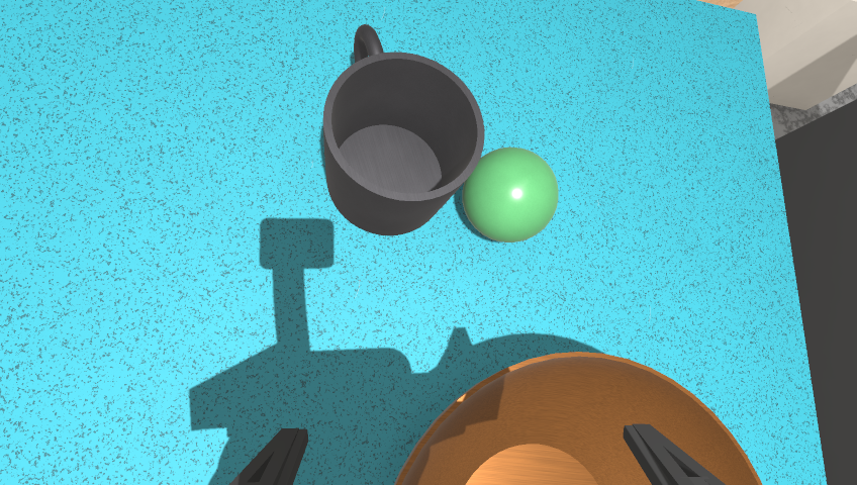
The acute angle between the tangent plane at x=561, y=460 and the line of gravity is 90 deg.
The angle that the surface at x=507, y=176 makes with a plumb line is 67 deg.
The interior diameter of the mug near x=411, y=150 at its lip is 3.4 inches.
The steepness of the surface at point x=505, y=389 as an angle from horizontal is 55 deg.
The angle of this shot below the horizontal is 71 deg.
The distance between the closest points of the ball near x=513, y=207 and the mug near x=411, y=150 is 0.2 inches.
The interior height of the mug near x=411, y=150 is 3.1 inches.
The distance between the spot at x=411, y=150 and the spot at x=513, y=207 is 3.8 inches.
